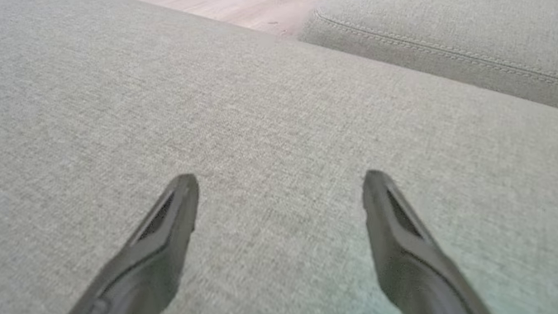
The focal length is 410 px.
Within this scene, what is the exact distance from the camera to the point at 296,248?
0.12 meters

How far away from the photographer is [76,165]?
14.4 centimetres

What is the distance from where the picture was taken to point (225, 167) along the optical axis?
14.8cm

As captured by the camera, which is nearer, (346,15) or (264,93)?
(264,93)

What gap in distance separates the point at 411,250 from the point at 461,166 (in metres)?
0.10

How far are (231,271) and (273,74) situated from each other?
0.433 feet

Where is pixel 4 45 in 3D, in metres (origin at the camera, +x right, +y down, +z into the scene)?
(-0.155, -0.063, 0.224)

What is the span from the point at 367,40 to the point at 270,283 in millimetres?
367

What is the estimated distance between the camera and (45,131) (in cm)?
15.8

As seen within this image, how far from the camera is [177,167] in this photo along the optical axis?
146 millimetres

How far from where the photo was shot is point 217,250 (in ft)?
0.39

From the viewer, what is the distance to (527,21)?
41.0 centimetres

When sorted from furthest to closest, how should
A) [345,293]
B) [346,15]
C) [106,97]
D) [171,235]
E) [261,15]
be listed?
[261,15] → [346,15] → [106,97] → [345,293] → [171,235]

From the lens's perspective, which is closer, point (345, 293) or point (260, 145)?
point (345, 293)

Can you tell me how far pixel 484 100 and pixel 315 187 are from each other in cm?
13.5

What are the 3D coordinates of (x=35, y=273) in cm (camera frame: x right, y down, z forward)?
(-6.6, 3.2, 10.9)

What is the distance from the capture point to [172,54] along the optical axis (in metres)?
0.23

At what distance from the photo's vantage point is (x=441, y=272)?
73mm

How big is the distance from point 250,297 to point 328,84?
13.8cm

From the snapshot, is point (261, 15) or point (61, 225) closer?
point (61, 225)

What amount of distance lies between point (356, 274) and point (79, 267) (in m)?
0.08

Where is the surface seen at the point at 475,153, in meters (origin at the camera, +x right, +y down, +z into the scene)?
(0.083, -0.002, 0.172)

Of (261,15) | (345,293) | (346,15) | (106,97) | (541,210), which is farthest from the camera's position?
(261,15)
